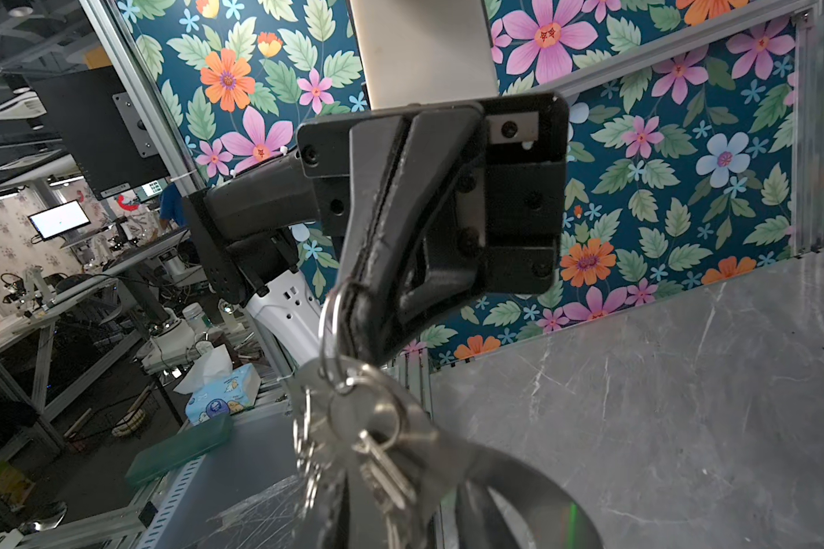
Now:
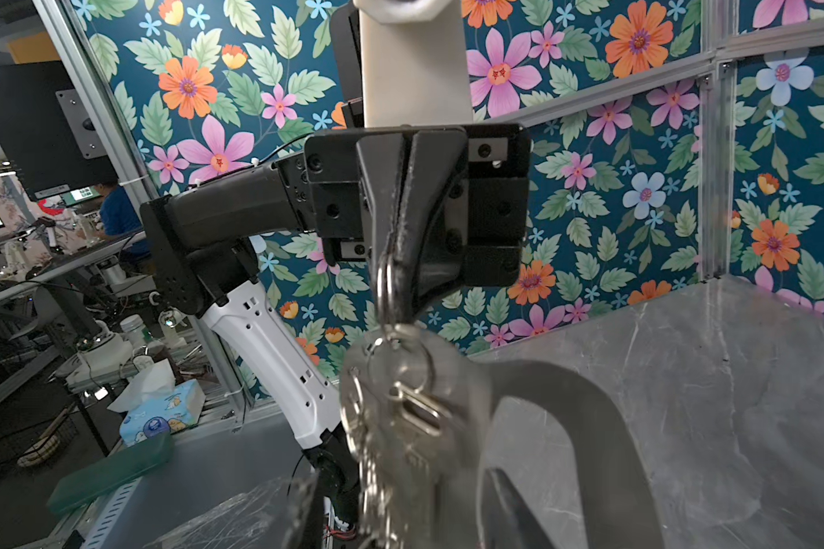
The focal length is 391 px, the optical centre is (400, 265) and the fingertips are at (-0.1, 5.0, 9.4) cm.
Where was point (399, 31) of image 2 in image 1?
out of view
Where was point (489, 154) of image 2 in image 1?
[515, 134]
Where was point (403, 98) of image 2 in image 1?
[409, 73]
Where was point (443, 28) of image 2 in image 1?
out of view
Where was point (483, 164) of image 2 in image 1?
[507, 147]
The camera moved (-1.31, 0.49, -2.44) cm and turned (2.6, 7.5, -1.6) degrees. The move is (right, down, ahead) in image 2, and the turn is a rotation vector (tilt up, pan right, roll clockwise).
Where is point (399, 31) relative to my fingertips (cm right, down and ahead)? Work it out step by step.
Match in image 1: out of view, so can't triangulate
Estimated depth ≈ 16.4 cm
Right of the camera ≈ -0.1 cm
Down from the camera ≈ -9.2 cm
Offset = (right, down, depth) - fingertips = (-0.1, -9.2, 16.4) - (-0.1, 5.0, 9.4) = (0.0, -14.2, 7.0) cm
Would closing now pinch that exact spot? no
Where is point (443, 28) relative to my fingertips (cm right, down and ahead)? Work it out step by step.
Match in image 1: out of view, so can't triangulate
Estimated depth ≈ 15.7 cm
Right of the camera ≈ 1.7 cm
Down from the camera ≈ -8.9 cm
Offset = (right, down, depth) - fingertips = (1.7, -8.9, 15.7) - (-0.1, 5.0, 9.4) = (1.8, -13.9, 6.3) cm
Would closing now pinch that exact spot? no
